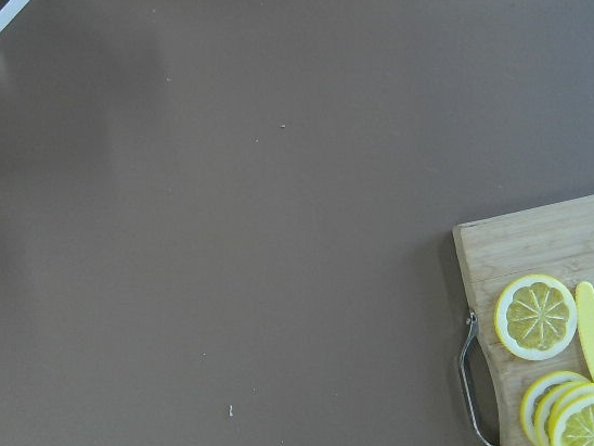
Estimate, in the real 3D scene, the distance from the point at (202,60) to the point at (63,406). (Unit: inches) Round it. ~10 in
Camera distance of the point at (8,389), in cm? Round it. 35 cm or so.
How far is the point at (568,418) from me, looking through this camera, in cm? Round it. Close to 33 cm.
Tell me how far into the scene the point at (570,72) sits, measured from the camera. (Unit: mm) Its depth is about 377 mm.
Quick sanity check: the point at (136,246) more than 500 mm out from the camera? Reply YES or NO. NO
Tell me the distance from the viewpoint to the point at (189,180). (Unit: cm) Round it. Maybe 36 cm.
